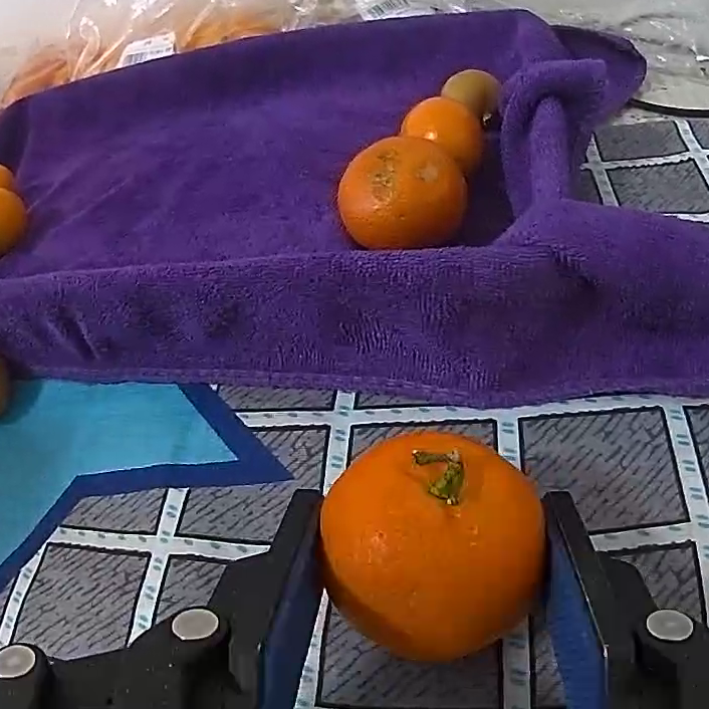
**If the camera faces along -z, as in OpenGL, which would have the smaller z coordinate, the bigger mandarin seen at (433, 538) or the blue star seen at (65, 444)? Return JSON.**
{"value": "the blue star"}

**Is the bigger mandarin seen at (433, 538)'s pixel column index in the image higher than the blue star's? Return JSON.**
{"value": "yes"}

**Suppose the blue star gets bumped leftward in the photo. Does that move it toward the centre? Return JSON.**
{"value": "no"}

